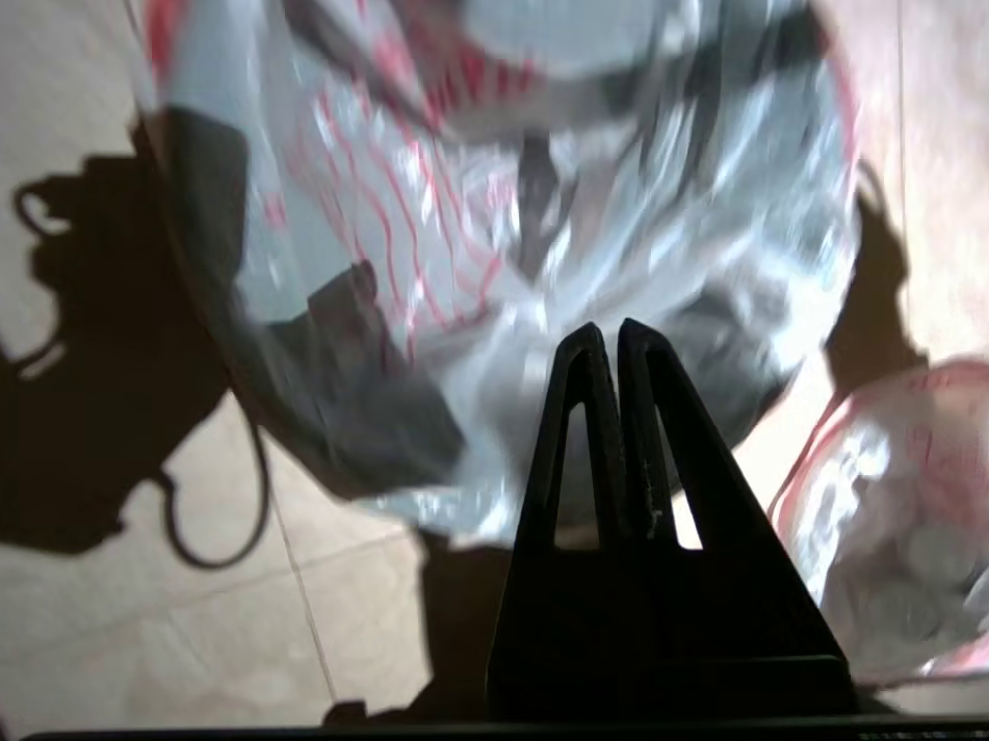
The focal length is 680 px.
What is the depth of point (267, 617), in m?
0.498
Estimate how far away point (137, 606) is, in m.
0.466
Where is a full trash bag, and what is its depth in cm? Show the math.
Pixel: (936, 512)
Edges: (906, 370), (980, 675)
Size in the image = √((980 - 906)² + (675 - 370)²) = 314 px
Real size ≈ 26.2 cm
Distance = focal length · real size / size in the image = 680 · 26.2 / 314 = 56.7 cm
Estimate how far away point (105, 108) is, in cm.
43.1
